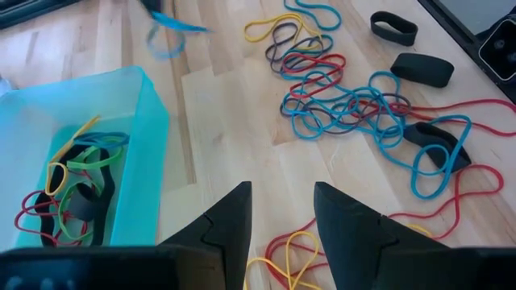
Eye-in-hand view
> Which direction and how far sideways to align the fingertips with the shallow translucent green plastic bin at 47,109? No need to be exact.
That's 11 in left.
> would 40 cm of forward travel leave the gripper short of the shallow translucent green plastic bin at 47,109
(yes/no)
No.
